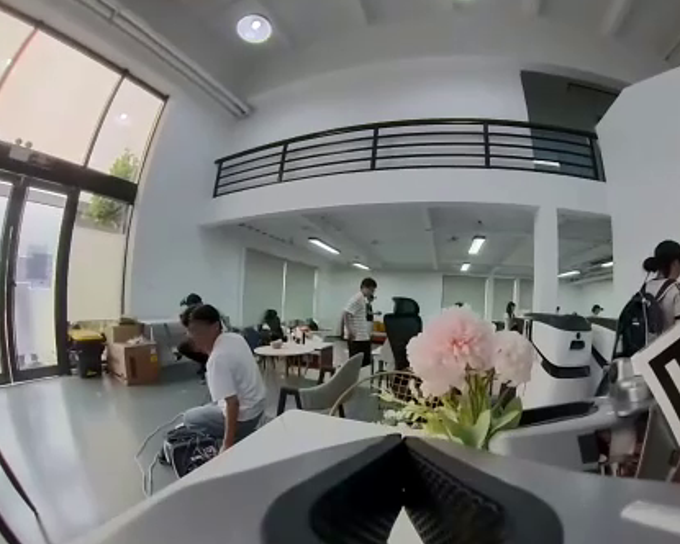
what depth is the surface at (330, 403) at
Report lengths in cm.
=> 115.9 cm
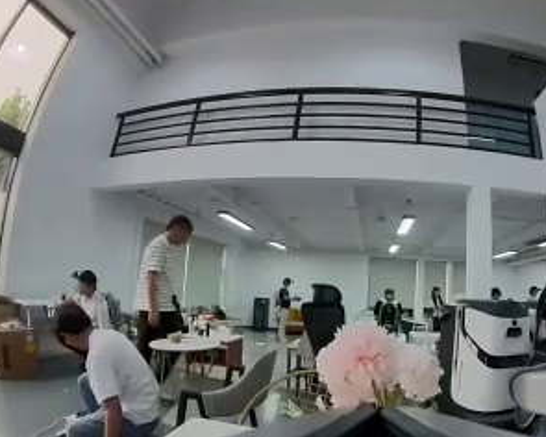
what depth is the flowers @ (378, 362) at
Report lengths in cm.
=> 18.9 cm
